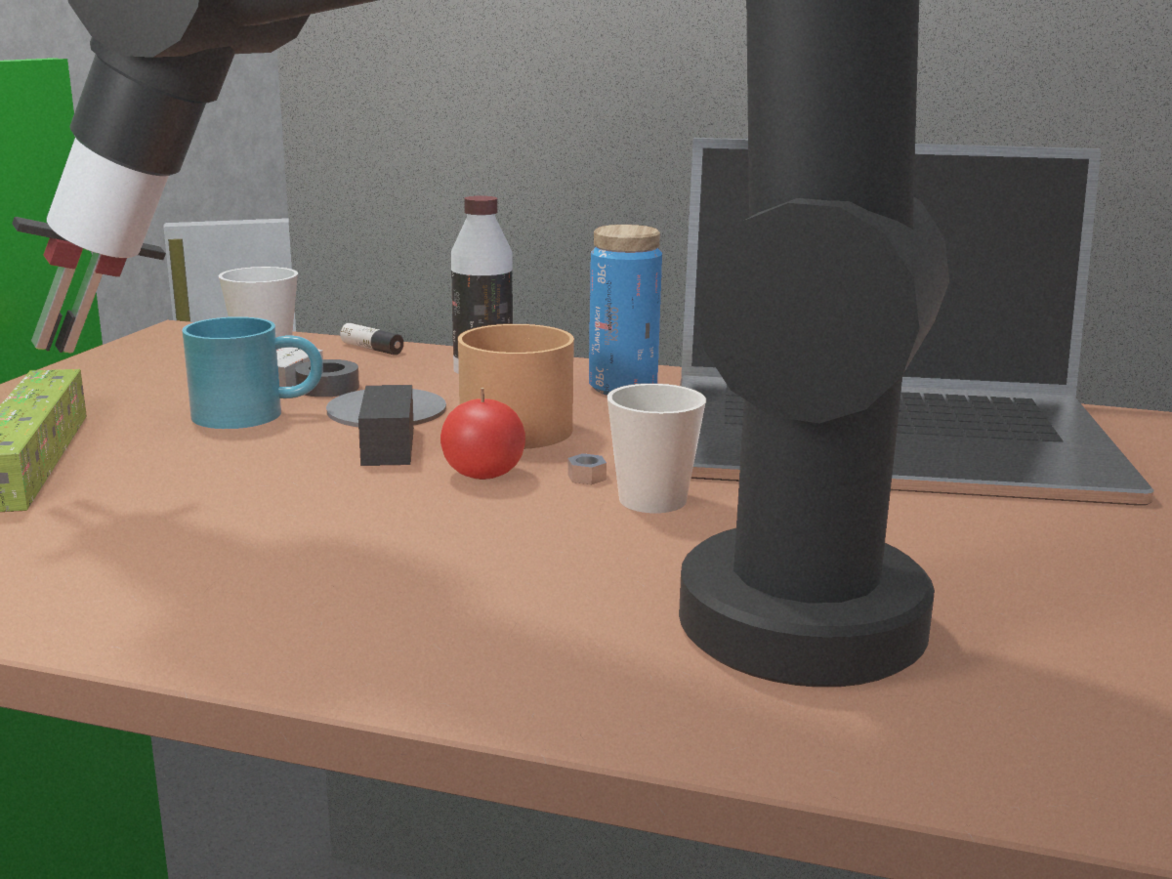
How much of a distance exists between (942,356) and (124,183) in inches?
26.97

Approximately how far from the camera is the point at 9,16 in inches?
154.56

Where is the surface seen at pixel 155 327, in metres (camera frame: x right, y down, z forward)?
(-0.457, -0.119, 1.281)

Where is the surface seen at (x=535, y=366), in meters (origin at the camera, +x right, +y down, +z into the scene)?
(-0.038, -0.056, 0.923)

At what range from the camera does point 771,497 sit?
61.8 cm

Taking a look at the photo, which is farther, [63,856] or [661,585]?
[63,856]

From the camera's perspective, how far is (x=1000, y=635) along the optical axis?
2.195ft

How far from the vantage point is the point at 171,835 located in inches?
76.59

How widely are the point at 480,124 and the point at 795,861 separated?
1.066 metres

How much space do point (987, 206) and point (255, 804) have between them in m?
1.562

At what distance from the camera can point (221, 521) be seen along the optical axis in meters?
0.802

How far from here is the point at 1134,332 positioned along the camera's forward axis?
4.331ft

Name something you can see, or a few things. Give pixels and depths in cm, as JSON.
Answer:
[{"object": "nut", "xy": [587, 469], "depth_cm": 87.0}, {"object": "box", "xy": [37, 432], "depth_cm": 84.7}]

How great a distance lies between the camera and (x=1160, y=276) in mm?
1295

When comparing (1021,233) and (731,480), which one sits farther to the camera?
(1021,233)

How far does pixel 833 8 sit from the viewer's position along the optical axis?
533 millimetres

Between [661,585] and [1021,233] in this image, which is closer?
[661,585]

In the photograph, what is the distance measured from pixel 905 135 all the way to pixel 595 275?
19.81 inches
